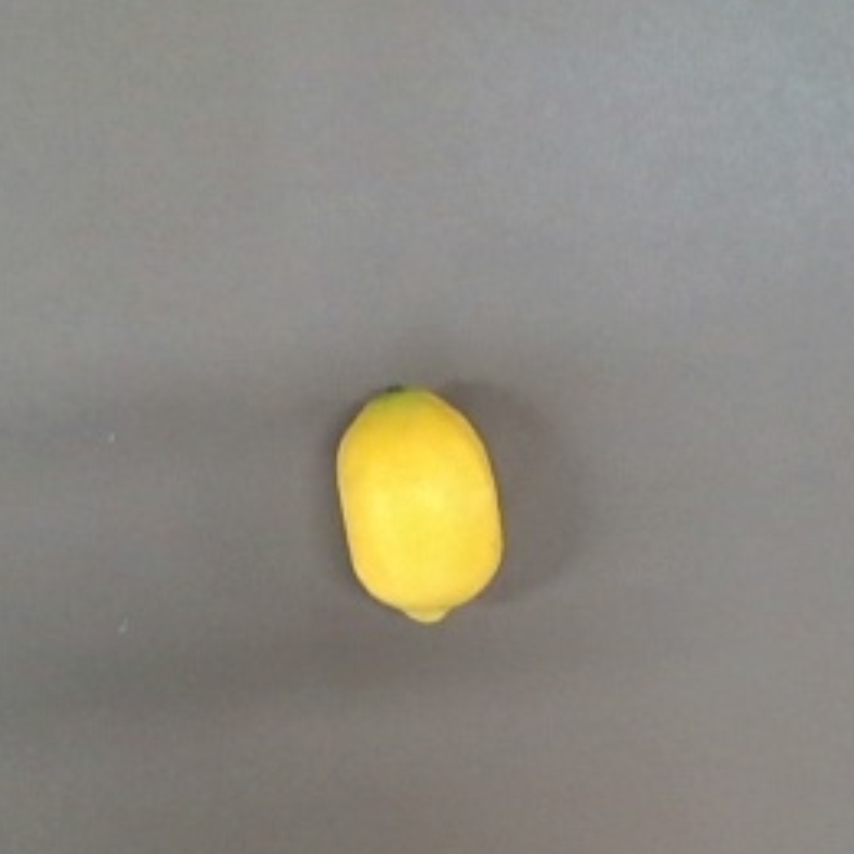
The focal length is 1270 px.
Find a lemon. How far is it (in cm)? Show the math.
Position in the image: (417, 472)
Edges: (400, 387), (439, 620)
Span in the image = √((439 - 400)² + (620 - 387)²) = 236 px
Real span ≈ 9.1 cm
Depth = focal length × real span / span in the image = 1270 × 9.1 / 236 = 49.0 cm
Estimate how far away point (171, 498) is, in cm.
53.4
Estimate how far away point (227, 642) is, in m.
0.55
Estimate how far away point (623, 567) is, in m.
0.54
